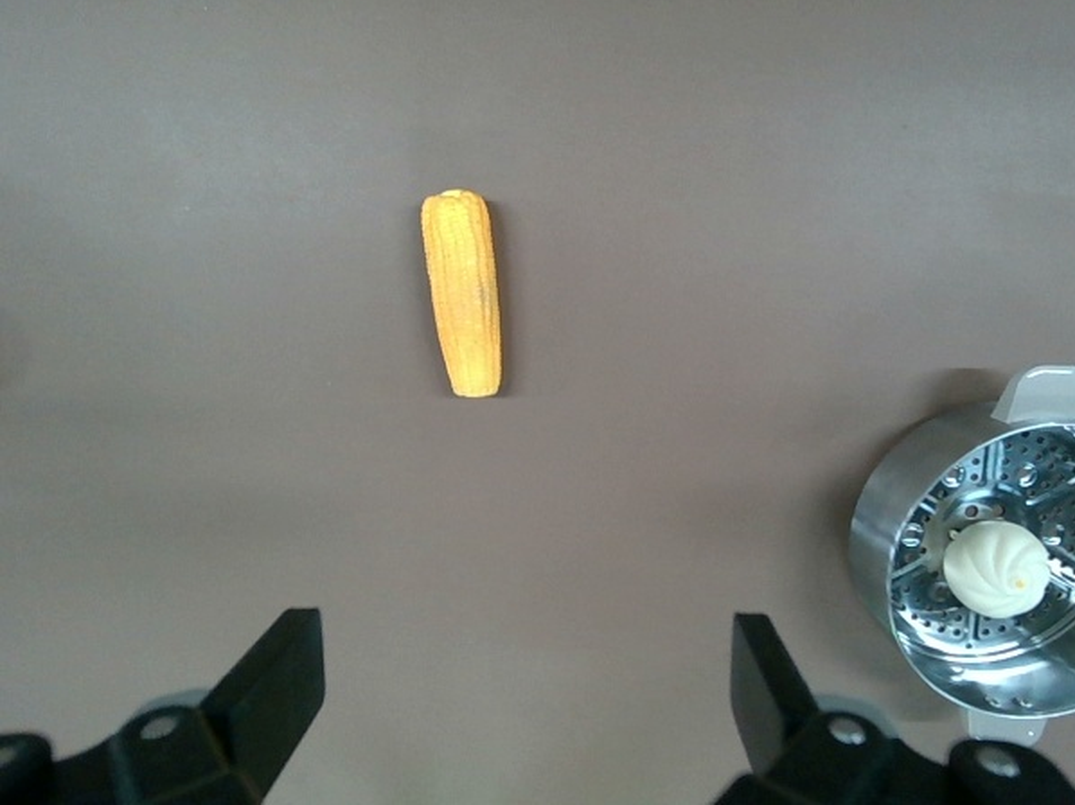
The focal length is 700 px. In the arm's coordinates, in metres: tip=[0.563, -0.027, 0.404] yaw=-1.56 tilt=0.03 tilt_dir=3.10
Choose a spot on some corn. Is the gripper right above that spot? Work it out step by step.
Corn: pixel (457, 225)
Where the gripper would land: (562, 376)
Offset right in the image ≈ -0.074 m
Offset up in the image ≈ 0.117 m
Image right, in the arm's axes = (cos(yaw), sin(yaw)) = (cos(-1.56), sin(-1.56)) = (0.011, -1.000)
Image up, in the arm's axes = (-sin(yaw), cos(yaw)) = (1.000, 0.011)
Move = offset right × image right + offset up × image up = -0.074 × (0.011, -1.000) + 0.117 × (1.000, 0.011) = (0.116, 0.075) m
New position = tip + move = (0.563, -0.027) + (0.116, 0.075) = (0.679, 0.048) m
Length of the move = √(0.116² + 0.075²) = 0.138 m
Lined up (within 0.02 m)? 0.138 ≥ 0.02, so no
